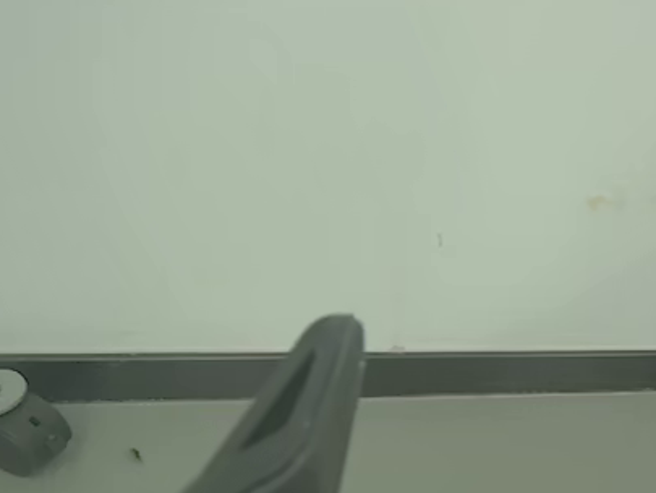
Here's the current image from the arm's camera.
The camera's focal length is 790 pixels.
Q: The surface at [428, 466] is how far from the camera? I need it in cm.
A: Roughly 64.8 centimeters.
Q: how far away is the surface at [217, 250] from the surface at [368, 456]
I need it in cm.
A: Roughly 20.8 centimeters.
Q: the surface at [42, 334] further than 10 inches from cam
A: Yes.
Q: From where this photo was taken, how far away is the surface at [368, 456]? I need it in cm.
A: Roughly 65.7 centimeters.
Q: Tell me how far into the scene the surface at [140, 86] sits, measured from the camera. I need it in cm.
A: Roughly 54.7 centimeters.
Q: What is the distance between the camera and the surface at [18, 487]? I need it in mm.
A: Roughly 638 millimeters.
